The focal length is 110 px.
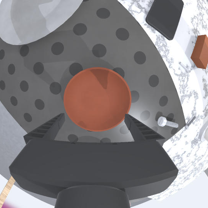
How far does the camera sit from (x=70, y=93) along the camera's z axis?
0.187 m

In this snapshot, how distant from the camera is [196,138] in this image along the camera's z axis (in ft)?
0.961

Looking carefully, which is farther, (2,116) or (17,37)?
(2,116)

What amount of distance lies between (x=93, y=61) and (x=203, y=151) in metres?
0.642

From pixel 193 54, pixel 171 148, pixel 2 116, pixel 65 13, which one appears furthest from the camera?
pixel 2 116

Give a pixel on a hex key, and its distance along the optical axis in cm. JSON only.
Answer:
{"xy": [184, 67], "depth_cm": 19.3}

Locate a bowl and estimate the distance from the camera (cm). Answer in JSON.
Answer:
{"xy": [97, 99], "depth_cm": 20.7}

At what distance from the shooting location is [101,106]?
0.213 metres

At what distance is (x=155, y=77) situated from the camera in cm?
20.4

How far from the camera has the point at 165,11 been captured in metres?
0.144

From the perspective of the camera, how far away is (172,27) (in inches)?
6.24

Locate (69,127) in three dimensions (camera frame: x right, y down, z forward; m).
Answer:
(-0.078, 0.054, 0.231)

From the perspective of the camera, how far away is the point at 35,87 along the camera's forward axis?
0.629ft

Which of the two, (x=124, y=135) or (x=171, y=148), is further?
(x=171, y=148)

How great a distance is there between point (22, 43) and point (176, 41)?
330 millimetres

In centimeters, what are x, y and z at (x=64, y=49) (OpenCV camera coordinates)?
(-7.2, -10.4, 17.2)

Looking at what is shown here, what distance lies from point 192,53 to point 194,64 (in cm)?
3.2

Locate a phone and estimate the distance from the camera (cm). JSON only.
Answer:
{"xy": [165, 17], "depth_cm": 15.0}

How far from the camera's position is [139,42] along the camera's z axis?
17.7 cm

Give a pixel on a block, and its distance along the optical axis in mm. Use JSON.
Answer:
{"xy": [198, 53], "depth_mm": 166}

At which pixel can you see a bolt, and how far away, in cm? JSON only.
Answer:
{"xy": [163, 122], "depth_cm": 21.8}

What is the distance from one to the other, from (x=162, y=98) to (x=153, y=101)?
0.024 meters
